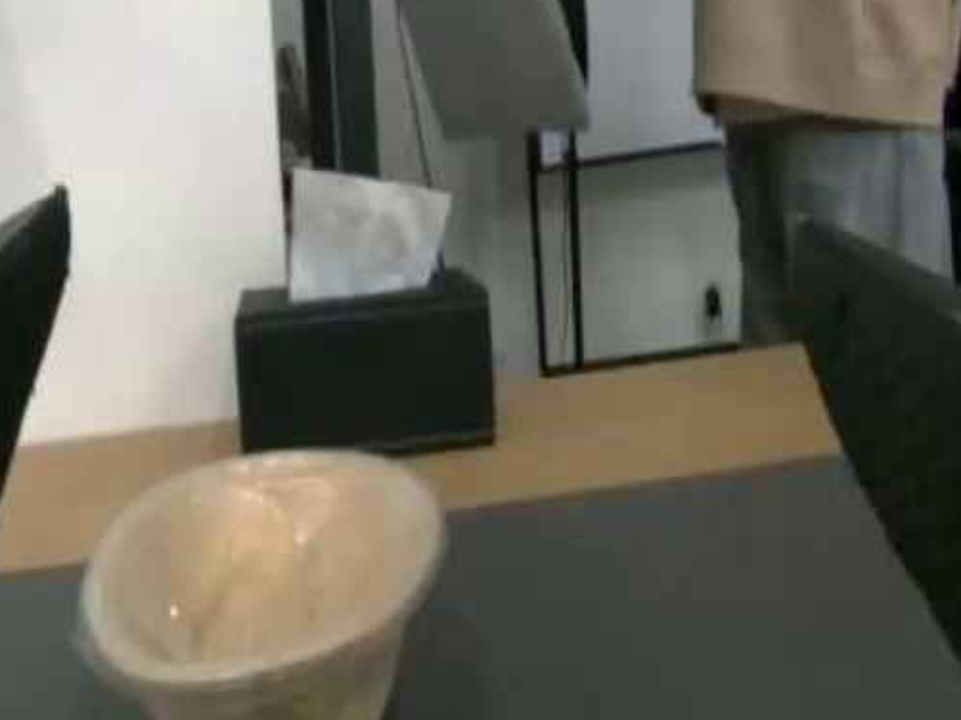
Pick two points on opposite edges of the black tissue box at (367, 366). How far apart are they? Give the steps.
Physical size ≈ 19.7 cm
Edge pixels: (238, 376), (492, 357)
Size in the image = √((492 - 238)² + (376 - 357)²) = 255 px
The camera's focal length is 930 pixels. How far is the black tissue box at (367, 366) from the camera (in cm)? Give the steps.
Distance from the camera = focal length · physical size / size in the image = 930 · 19.7 / 255 = 71.8 cm
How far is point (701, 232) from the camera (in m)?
3.073
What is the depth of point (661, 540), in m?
0.541
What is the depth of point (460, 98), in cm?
217.9
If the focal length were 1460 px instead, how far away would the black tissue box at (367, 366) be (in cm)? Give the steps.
Distance from the camera = focal length · physical size / size in the image = 1460 · 19.7 / 255 = 112.8 cm
